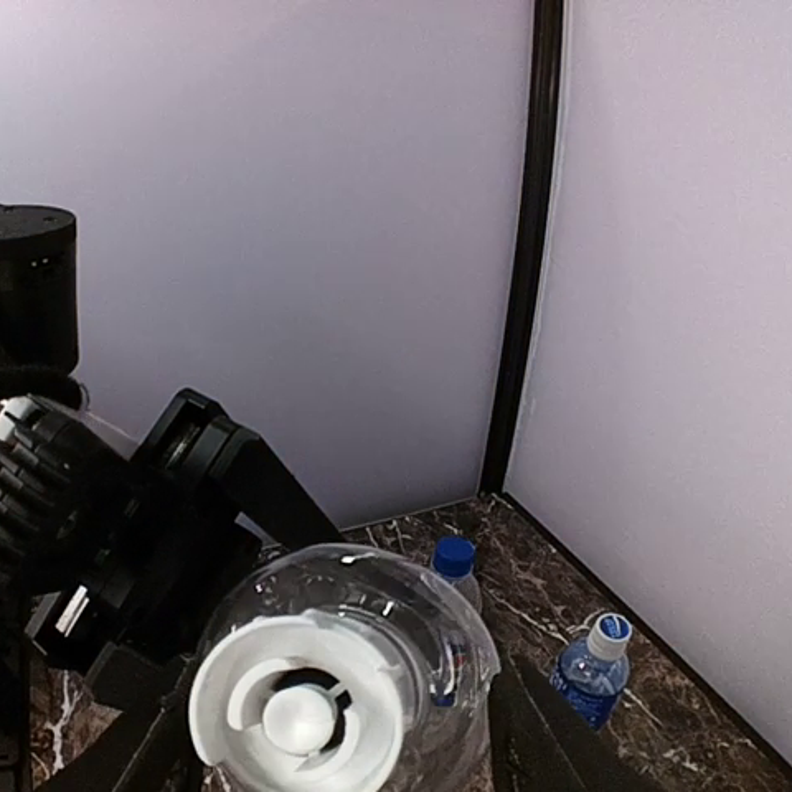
- lateral correction for the dark blue cap at (x=454, y=553): right
- gripper advance to level with the dark blue cap at (x=454, y=553) (inches): 10.1
- the white cap at (x=612, y=631) sideways correction (inches; use signs: + is left): -7.7
- the white cap at (x=612, y=631) forward separation from the fingertips along the tool axis (inches): 7.6
